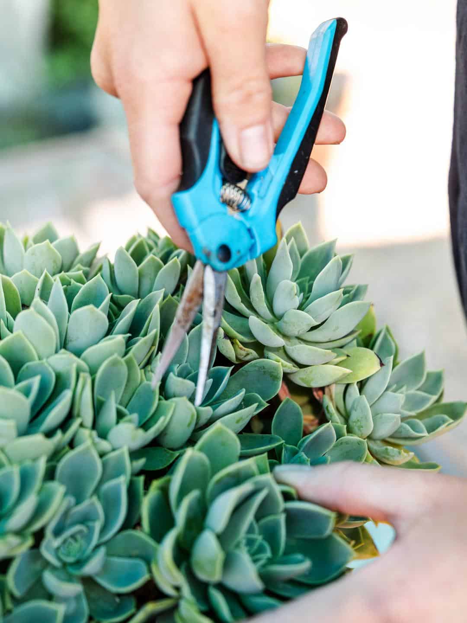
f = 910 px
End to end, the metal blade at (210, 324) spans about 5.6 centimeters.
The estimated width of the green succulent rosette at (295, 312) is 7.4 centimeters.
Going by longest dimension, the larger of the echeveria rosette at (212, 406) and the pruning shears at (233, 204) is the pruning shears.
